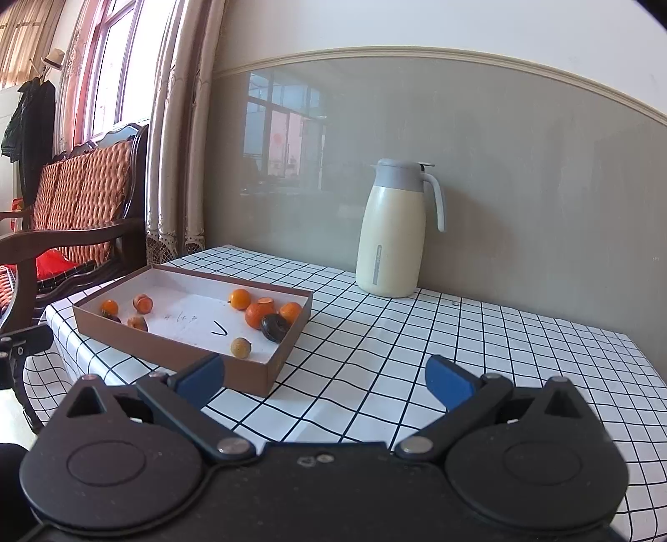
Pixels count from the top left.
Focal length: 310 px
**Can you tell how far point (234, 76) is from the camera?**
Depth: 767 mm.

**Depth-wise, which is further back, point (400, 164) or point (76, 267)?**
It would be point (76, 267).

**What's the camera depth reading for point (555, 183)?**
The camera is 512 mm from point (555, 183).

**So which is further, point (166, 392) or point (279, 153)?**
Point (279, 153).

